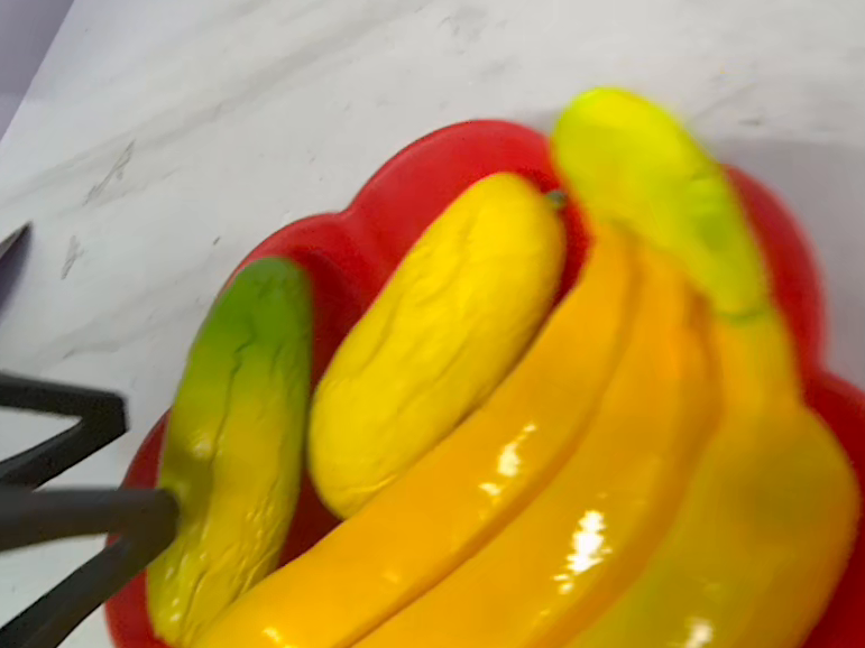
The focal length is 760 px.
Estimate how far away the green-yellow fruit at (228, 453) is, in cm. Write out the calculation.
Real size: about 4.4 cm
Endpoints: (163, 446), (301, 461)
Apparent size = sqrt((301 - 163)^2 + (461 - 446)^2) = 139 px
Depth = focal length * real size / apparent size = 760 * 4.4 / 139 = 24.1 cm
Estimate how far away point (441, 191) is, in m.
0.259
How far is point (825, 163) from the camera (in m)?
0.236
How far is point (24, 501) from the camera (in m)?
0.185
